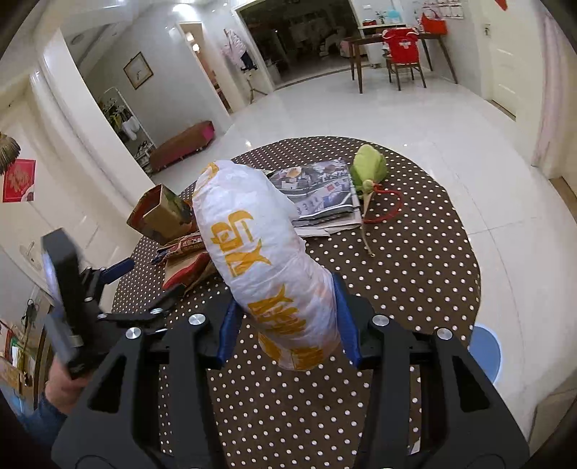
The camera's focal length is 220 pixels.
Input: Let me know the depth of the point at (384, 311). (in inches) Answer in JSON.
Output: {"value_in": 6.7}
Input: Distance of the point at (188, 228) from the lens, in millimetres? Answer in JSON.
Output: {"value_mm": 287}
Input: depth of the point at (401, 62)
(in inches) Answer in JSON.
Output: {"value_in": 73.5}
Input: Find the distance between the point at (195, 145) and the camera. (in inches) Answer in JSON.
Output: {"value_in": 113.4}
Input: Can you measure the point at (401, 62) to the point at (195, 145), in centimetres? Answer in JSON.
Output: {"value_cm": 297.1}
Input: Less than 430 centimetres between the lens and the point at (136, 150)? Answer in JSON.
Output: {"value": true}
